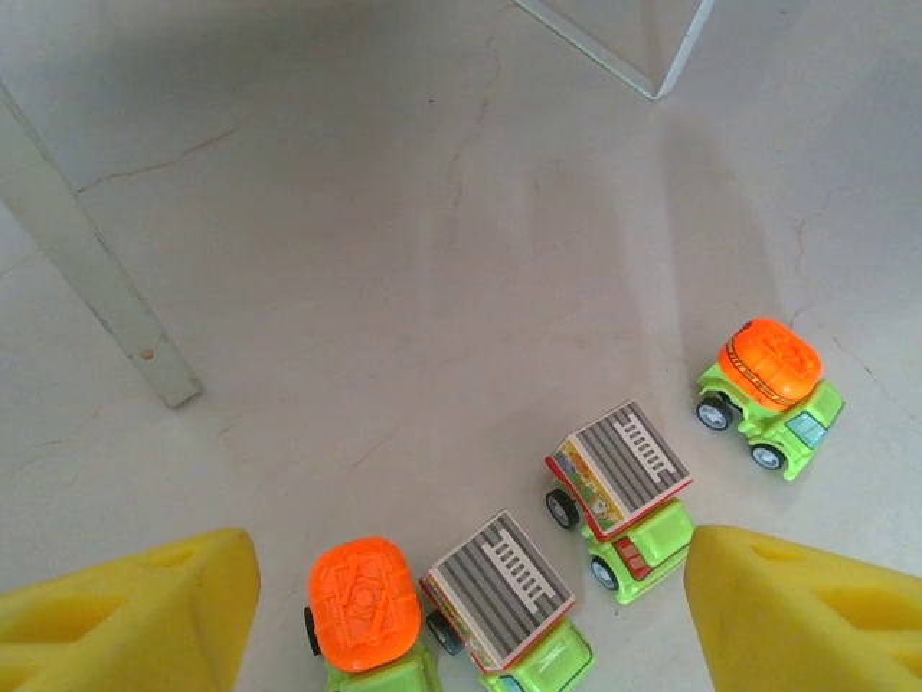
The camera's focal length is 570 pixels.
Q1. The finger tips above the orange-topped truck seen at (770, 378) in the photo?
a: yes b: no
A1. b

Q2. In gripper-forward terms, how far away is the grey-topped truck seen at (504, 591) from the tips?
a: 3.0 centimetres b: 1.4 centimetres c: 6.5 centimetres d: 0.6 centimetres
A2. a

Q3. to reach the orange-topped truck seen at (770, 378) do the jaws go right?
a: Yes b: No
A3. a

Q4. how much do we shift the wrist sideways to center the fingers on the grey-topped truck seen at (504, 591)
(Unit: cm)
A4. right: 0.9 centimetres

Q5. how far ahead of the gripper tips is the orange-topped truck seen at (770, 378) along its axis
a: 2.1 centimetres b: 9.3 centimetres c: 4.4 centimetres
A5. b

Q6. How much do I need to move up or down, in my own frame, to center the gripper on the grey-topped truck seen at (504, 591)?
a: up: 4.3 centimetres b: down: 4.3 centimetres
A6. b

